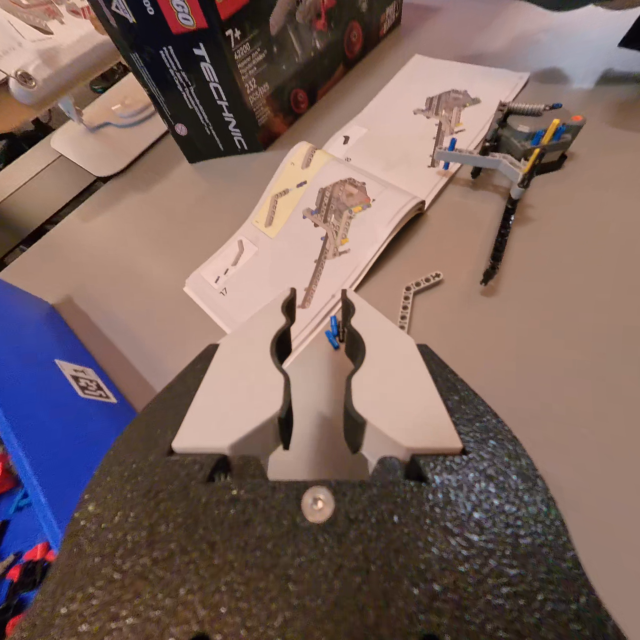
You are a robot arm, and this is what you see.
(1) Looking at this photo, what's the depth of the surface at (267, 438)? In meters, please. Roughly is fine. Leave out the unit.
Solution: 0.07
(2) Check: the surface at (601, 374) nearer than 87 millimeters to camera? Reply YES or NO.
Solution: NO
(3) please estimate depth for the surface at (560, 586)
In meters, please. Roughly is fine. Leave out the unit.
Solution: 0.04
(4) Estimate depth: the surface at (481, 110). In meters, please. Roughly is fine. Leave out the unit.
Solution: 0.27
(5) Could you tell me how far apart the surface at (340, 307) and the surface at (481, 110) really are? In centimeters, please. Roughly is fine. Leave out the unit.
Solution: 25
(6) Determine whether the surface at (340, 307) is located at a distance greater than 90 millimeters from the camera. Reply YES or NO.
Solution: YES
